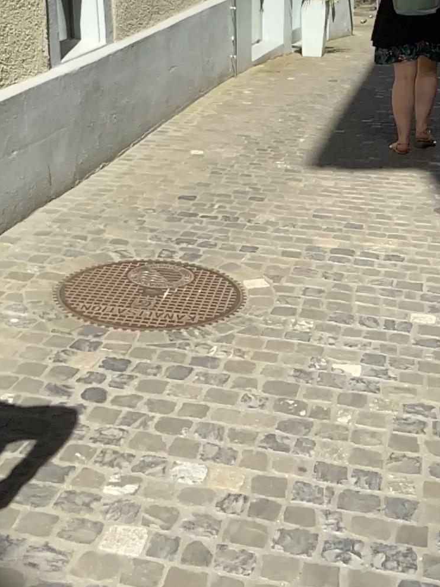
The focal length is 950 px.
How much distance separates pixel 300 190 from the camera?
4922 mm

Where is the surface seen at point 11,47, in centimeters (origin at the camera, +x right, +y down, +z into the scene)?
(-95, -111, 420)

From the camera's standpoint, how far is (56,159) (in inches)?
186

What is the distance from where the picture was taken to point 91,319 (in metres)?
3.26

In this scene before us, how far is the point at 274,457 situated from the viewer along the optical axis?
2521mm

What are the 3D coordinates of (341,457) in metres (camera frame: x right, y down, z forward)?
(0.31, 0.42, 2.54)

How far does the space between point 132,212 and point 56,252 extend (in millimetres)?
654

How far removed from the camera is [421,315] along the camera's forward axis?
346cm

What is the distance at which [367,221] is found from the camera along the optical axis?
4.47m

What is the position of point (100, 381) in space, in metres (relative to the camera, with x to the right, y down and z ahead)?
(-0.35, 0.26, 2.85)

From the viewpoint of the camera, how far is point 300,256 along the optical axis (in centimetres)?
397

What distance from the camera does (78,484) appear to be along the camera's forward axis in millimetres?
2359

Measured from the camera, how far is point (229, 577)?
208 cm
